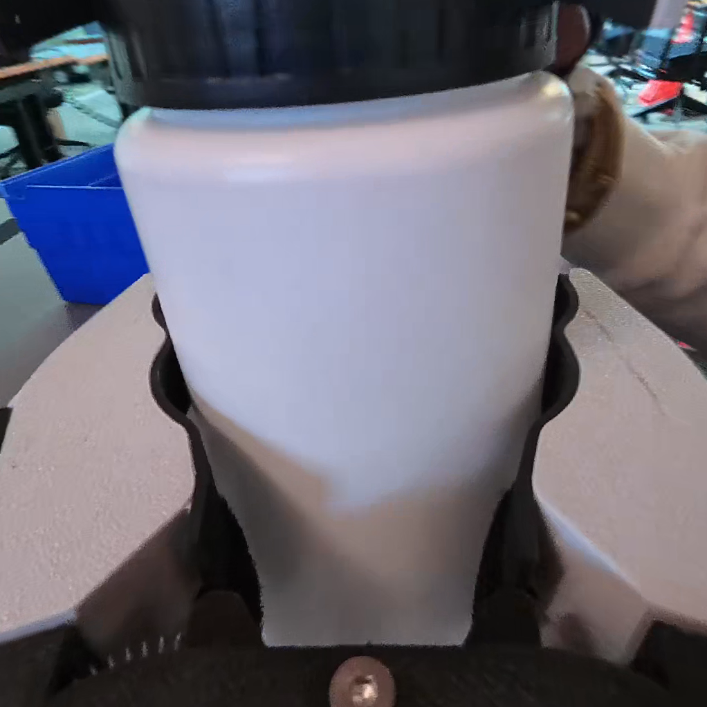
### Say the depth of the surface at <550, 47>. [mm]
Around 70 millimeters.

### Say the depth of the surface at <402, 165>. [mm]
Around 60 millimeters.

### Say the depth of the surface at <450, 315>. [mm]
Around 72 millimeters.

